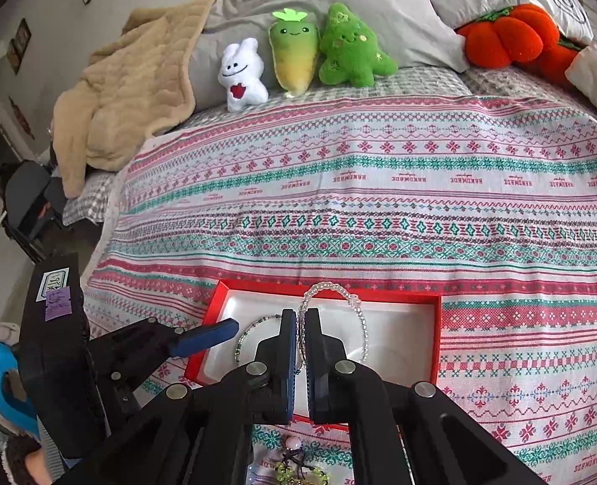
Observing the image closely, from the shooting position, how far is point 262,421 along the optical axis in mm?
63

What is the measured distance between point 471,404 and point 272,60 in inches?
27.06

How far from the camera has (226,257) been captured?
28.6 cm

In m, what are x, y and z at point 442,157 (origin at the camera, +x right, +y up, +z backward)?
(0.174, 0.105, -0.267)

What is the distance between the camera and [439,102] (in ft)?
0.967

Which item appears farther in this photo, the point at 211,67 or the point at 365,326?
the point at 211,67

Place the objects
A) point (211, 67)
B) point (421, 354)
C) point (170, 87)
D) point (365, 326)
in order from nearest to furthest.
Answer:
point (421, 354) → point (365, 326) → point (211, 67) → point (170, 87)

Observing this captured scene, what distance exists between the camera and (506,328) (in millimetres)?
151

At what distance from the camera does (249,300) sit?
0.697 ft

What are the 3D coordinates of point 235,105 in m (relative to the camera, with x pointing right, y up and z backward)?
(-0.153, 0.334, -0.553)

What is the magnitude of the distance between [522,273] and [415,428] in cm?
20.7

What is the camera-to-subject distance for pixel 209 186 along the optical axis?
15.80 inches

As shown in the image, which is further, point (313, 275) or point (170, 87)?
point (170, 87)

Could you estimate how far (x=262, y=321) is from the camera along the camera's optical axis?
0.656ft

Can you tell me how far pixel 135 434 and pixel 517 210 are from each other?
33.8 centimetres

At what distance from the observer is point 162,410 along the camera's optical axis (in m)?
0.054

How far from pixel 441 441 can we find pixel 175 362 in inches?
10.05

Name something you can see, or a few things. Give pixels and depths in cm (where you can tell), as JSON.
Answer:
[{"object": "patterned bedspread", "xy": [434, 219], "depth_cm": 23.9}, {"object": "clear beaded bracelet", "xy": [361, 316]}]
